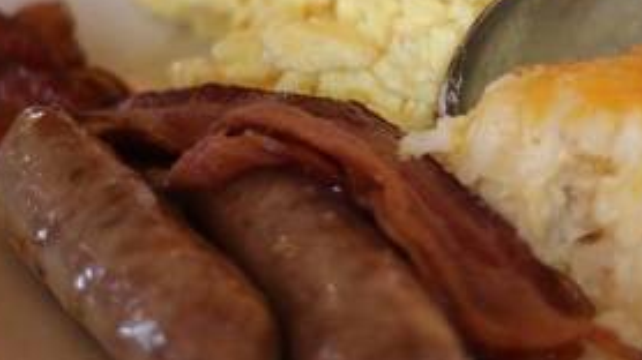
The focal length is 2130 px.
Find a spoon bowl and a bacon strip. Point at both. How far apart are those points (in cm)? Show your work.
Spoon bowl: pixel (560, 26), depth ≈ 44.1 cm
Bacon strip: pixel (379, 188), depth ≈ 37.2 cm
Gap across the image ≈ 4.9 cm
Depth gap = 44.1 - 37.2 = 6.9 cm
Distance = √(gap across the image² + depth gap²) = √(4.9² + 6.9²) = 8.5 cm
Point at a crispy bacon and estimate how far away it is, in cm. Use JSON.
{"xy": [245, 139], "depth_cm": 38.1}
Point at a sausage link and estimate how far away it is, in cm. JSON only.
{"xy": [135, 273], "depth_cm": 35.9}
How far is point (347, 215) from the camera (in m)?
0.372
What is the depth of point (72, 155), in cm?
38.4
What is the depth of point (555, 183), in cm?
38.1
